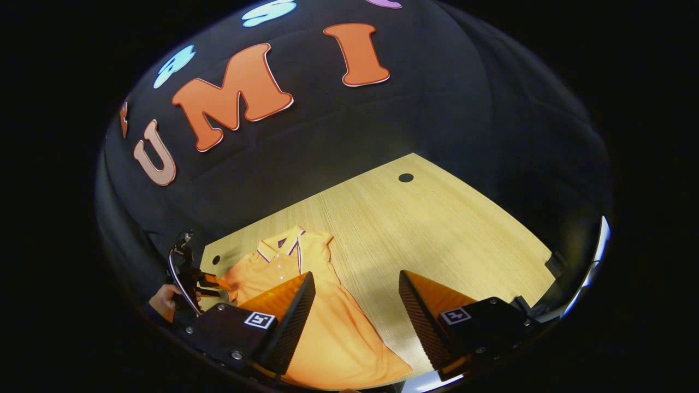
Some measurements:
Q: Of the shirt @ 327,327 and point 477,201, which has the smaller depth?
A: shirt @ 327,327
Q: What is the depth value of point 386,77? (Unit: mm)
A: 418
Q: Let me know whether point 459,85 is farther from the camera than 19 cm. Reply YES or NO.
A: YES
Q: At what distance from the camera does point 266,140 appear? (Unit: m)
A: 0.473
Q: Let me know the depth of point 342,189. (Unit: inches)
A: 25.9
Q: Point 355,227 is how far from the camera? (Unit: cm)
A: 49.2
